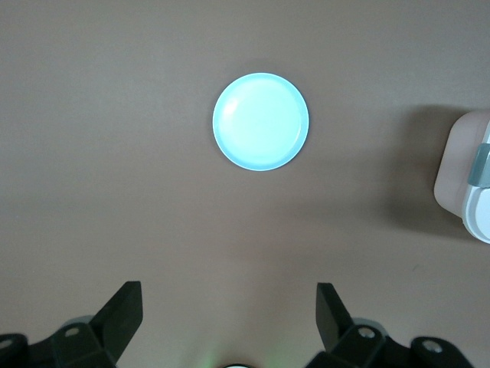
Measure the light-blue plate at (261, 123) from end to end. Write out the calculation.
True span ≈ 18.5 cm
Opposite edges: (260, 73), (260, 170)
Apparent span = 170 - 73 = 97 px
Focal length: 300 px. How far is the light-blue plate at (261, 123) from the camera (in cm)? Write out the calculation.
Depth = focal length * true span / apparent span = 300 * 18.5 / 97 = 57.2 cm
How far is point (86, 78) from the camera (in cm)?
58.8
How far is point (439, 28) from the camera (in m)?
0.541
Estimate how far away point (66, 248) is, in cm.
66.8
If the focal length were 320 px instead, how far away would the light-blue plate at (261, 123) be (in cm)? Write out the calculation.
Depth = focal length * true span / apparent span = 320 * 18.5 / 97 = 61.0 cm
